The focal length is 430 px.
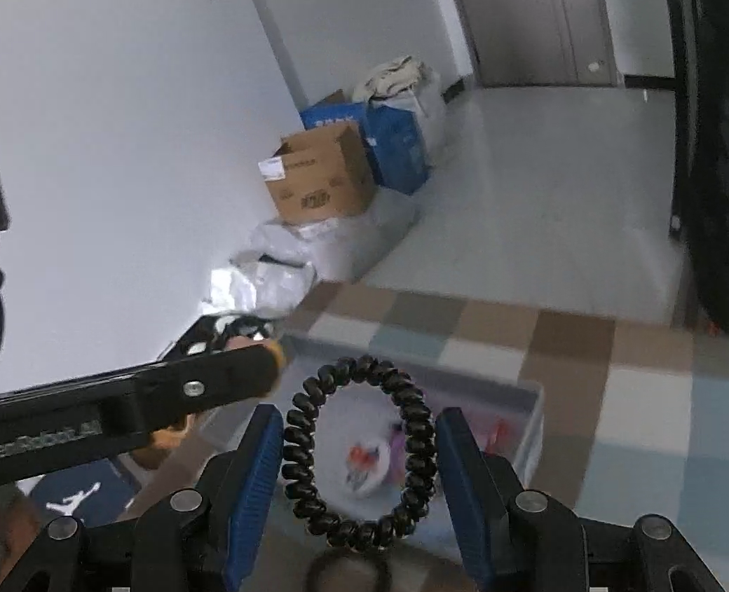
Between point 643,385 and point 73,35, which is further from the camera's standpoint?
point 73,35

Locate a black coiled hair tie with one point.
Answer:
(358, 455)

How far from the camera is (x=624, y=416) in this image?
230 mm

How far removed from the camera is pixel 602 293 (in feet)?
2.83

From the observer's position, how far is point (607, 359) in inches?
10.50

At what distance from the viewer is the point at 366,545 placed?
0.10 meters

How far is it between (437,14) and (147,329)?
84.25 inches

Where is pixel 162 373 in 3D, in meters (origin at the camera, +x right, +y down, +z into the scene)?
(-0.060, 0.023, 0.118)

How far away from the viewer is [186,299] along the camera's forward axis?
1102 millimetres

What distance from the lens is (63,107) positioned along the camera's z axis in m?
0.74

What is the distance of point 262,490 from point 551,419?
0.22 meters

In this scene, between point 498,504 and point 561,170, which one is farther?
point 561,170

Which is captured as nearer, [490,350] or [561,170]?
[490,350]

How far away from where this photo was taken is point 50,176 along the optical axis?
75.8cm

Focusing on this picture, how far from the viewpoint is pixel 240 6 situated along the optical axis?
3.429ft

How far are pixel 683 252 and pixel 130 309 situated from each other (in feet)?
4.56

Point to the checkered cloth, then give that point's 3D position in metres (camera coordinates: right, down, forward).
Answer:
[651,436], at (0.175, 0.084, 0.211)

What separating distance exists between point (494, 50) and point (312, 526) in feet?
8.48

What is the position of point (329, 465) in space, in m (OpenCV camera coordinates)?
(-0.023, 0.112, 0.270)

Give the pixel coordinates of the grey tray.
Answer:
(528,415)
